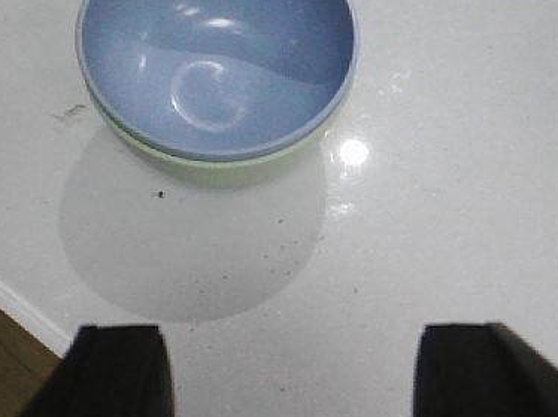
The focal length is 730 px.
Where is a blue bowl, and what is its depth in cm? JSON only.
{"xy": [215, 39], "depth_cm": 40.9}
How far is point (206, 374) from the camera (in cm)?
34.2
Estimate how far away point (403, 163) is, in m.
0.404
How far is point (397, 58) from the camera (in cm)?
44.2
